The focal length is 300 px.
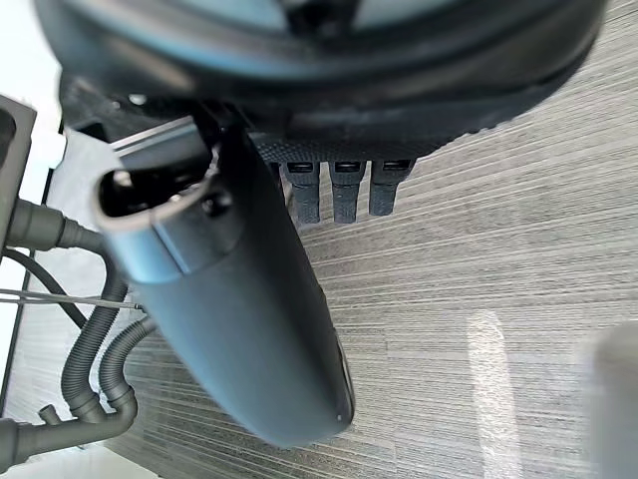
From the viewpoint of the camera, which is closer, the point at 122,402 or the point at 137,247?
the point at 137,247

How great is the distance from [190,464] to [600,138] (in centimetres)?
133.4

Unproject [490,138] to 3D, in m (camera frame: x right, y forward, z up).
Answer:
(0.351, 0.629, 0.222)

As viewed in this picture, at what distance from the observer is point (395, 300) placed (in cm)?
68.2

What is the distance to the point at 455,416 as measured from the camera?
569mm

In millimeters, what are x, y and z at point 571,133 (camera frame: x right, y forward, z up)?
(458, 549, 205)

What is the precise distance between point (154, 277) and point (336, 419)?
61 millimetres

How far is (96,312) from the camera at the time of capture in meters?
0.583

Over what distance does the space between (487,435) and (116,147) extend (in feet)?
2.242

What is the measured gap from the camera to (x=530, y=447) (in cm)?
49.4

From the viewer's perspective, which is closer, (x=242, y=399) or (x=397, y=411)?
(x=242, y=399)

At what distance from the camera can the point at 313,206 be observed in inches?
5.92

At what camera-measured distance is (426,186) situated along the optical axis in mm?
689

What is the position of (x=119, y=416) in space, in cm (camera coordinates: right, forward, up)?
(-40.9, 59.9, -34.5)

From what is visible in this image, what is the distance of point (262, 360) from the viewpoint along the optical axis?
0.064 meters

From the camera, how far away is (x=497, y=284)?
570 millimetres

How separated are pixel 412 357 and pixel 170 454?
3.030 ft

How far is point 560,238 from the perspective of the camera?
1.730 feet

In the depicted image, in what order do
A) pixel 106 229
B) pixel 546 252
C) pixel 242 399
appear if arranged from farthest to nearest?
pixel 546 252, pixel 242 399, pixel 106 229

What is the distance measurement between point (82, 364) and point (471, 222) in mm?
808

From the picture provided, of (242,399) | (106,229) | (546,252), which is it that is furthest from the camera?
(546,252)

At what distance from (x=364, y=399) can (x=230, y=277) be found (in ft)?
2.369

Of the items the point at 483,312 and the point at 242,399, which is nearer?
the point at 242,399
